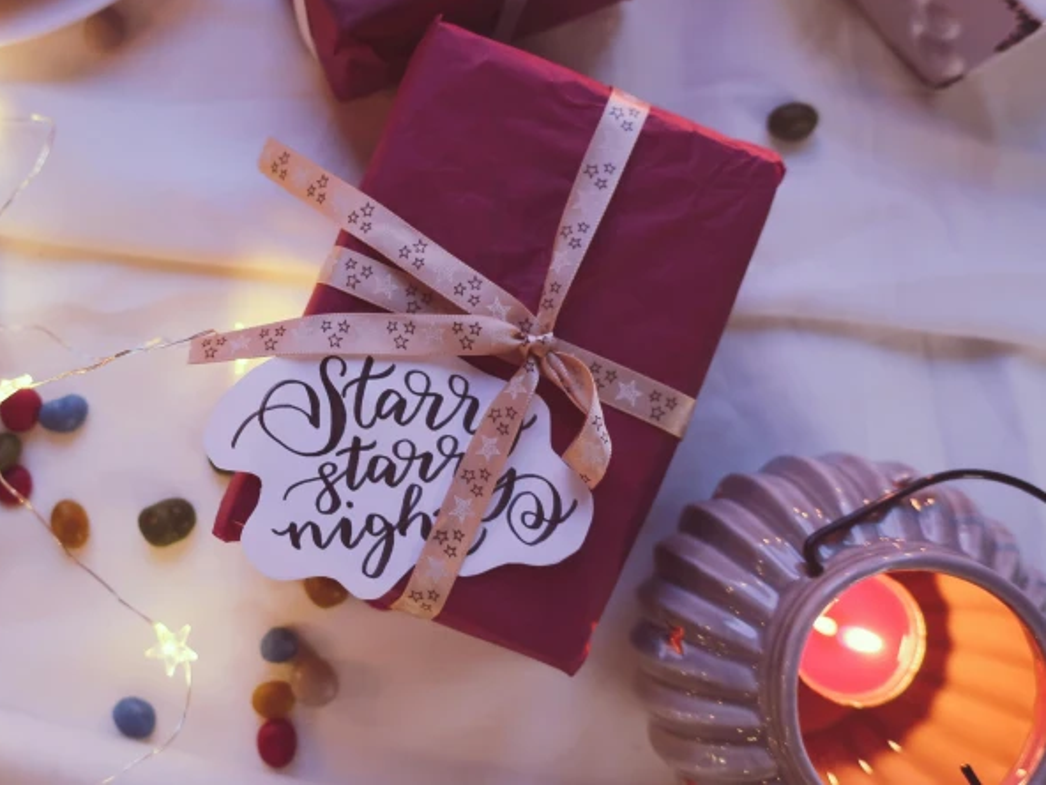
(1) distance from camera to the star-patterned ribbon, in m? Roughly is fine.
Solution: ~0.43 m
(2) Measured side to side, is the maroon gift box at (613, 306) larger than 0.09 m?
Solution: yep
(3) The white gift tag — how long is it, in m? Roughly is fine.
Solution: ~0.11 m
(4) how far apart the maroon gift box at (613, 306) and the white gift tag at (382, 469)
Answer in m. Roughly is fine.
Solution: ~0.08 m
